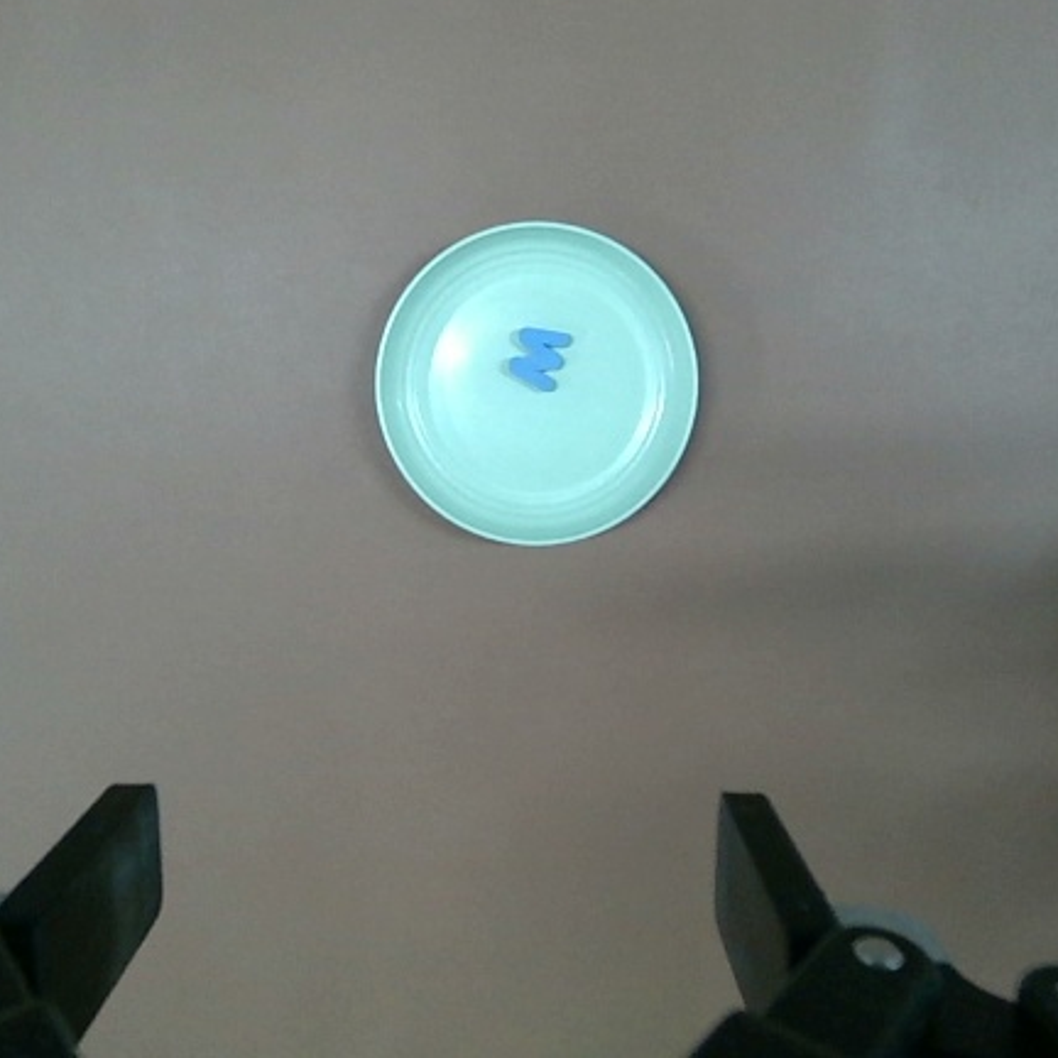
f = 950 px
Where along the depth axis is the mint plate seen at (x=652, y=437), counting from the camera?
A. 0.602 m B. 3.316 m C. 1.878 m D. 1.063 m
A. 0.602 m
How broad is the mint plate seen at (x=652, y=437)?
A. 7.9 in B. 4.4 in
A. 7.9 in
